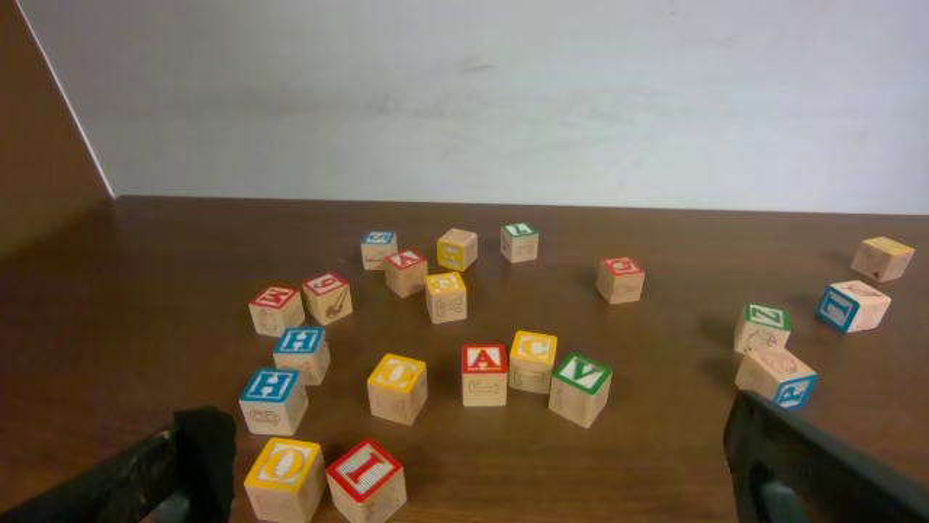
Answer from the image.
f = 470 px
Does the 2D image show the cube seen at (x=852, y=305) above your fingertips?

yes

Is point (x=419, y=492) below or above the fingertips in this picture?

below

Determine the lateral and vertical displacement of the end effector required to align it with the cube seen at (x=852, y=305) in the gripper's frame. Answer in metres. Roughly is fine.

right: 0.31 m, then down: 0.13 m

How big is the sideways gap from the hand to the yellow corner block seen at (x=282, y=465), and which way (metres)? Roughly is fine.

left: 0.10 m

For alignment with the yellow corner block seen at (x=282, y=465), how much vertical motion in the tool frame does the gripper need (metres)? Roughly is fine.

down: 0.14 m

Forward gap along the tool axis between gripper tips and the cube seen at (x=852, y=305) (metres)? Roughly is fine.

0.25 m

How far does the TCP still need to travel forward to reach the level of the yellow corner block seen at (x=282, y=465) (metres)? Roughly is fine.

0.11 m

